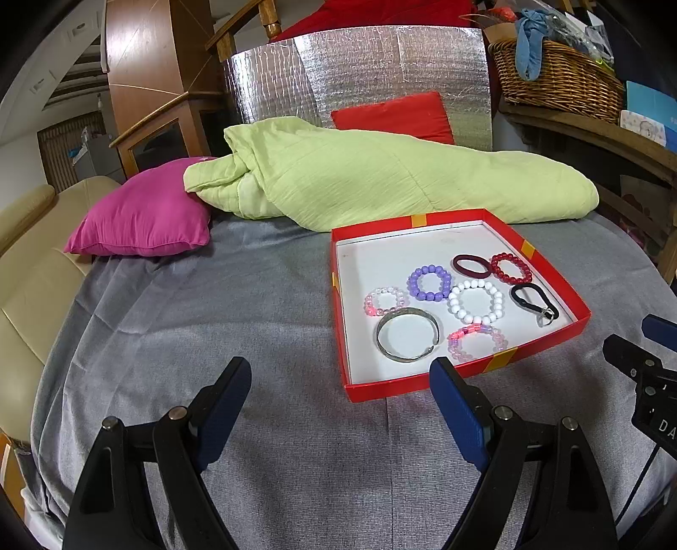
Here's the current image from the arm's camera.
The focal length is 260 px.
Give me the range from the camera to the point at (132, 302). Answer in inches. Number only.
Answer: 16.5
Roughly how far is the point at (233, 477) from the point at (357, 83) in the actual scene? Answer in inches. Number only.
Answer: 42.5
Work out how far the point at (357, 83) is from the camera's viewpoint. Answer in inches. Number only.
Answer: 28.4
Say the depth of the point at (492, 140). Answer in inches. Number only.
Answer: 29.9
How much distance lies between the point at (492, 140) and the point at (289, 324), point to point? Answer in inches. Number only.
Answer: 40.2
